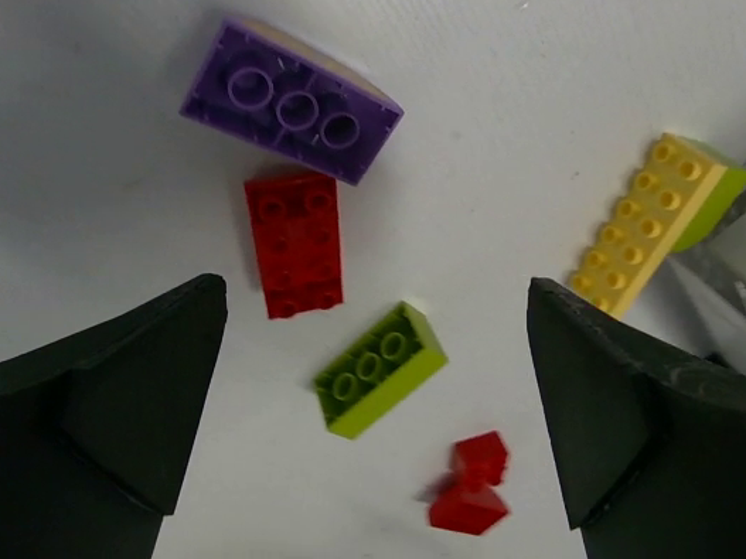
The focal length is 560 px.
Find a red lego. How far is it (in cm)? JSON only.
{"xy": [292, 208], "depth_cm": 19.8}
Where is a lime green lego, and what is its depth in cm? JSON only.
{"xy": [398, 354], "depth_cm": 25.8}
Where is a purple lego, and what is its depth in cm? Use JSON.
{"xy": [266, 91], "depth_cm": 16.9}
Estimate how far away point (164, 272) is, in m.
0.217
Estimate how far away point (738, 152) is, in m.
0.289
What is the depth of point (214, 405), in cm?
27.1
